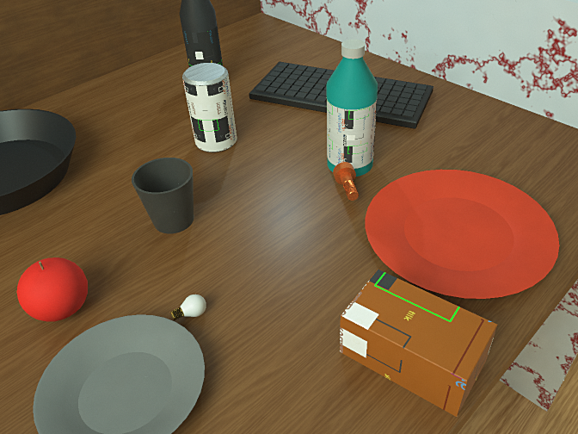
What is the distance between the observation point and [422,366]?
0.50 metres

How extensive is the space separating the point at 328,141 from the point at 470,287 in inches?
11.53

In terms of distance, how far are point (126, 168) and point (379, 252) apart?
41.7 cm

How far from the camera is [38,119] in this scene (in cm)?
89.8

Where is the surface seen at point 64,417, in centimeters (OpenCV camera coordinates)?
(-21.2, 18.9, 52.7)

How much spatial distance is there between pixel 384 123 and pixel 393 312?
17.67 inches

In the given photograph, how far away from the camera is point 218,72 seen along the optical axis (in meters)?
0.80

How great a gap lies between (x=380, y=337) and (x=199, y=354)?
0.18 meters

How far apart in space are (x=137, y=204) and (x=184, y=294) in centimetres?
19.1

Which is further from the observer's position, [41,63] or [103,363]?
[41,63]

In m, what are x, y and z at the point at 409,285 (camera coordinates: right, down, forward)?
(0.124, 0.070, 0.556)

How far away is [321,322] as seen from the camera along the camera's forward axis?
605 mm

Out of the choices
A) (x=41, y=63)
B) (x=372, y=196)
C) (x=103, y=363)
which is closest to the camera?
(x=103, y=363)

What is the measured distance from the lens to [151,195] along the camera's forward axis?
26.42 inches

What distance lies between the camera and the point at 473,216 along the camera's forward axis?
2.344 feet

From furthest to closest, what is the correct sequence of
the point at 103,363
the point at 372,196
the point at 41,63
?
1. the point at 41,63
2. the point at 372,196
3. the point at 103,363

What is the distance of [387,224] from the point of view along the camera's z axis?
27.66 inches

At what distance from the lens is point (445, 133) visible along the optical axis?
872 millimetres

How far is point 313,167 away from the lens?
2.691 ft

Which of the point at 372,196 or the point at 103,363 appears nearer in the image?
the point at 103,363

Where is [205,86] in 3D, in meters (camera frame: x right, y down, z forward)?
(-0.118, -0.185, 0.782)

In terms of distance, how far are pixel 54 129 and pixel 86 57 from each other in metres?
0.22
